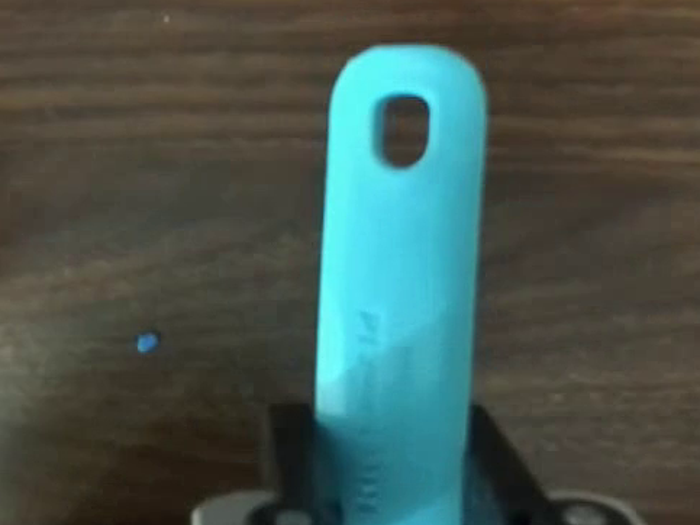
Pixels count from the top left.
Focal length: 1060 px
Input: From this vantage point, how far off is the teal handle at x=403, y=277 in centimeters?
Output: 15 centimetres
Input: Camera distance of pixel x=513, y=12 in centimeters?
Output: 24 centimetres
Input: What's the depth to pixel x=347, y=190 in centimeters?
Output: 15 centimetres
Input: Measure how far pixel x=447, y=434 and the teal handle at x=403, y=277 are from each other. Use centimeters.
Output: 2 centimetres
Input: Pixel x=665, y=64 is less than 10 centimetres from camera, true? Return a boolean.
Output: False
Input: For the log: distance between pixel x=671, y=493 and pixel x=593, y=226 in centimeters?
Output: 7 centimetres
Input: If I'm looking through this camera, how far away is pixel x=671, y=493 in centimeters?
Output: 28 centimetres
